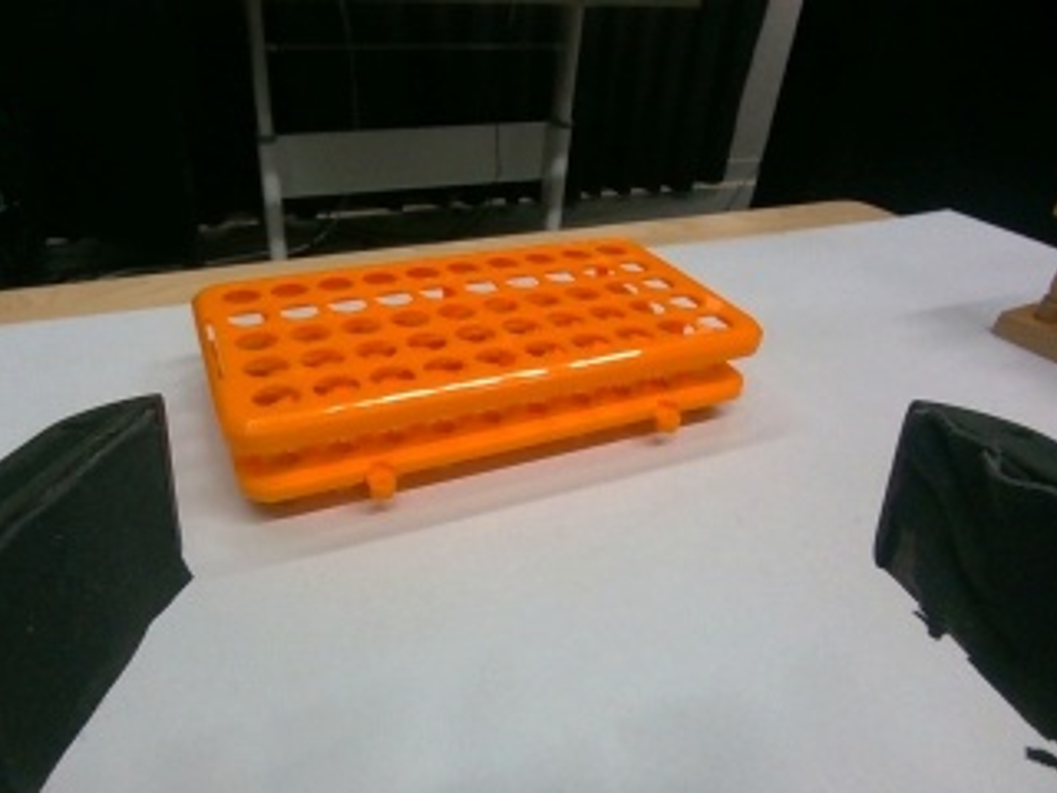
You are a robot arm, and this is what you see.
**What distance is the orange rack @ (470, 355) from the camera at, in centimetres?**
approx. 30 centimetres

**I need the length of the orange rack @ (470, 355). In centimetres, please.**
approx. 24 centimetres

